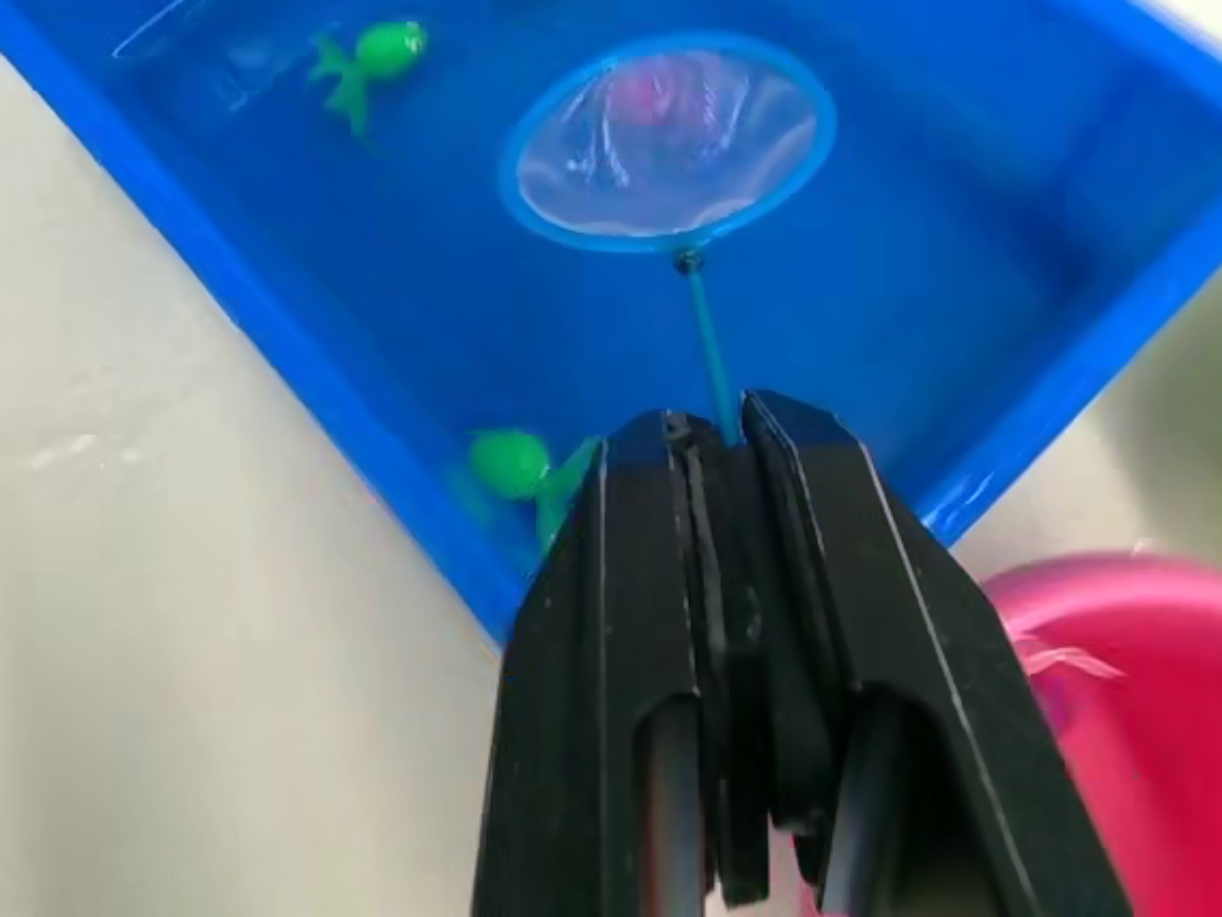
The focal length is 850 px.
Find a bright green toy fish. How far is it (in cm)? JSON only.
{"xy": [390, 50], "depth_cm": 27.2}
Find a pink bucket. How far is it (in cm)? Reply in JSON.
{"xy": [1171, 782], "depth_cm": 19.8}
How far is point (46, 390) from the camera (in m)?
0.28
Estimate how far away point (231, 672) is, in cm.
24.9
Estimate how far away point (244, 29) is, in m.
0.29
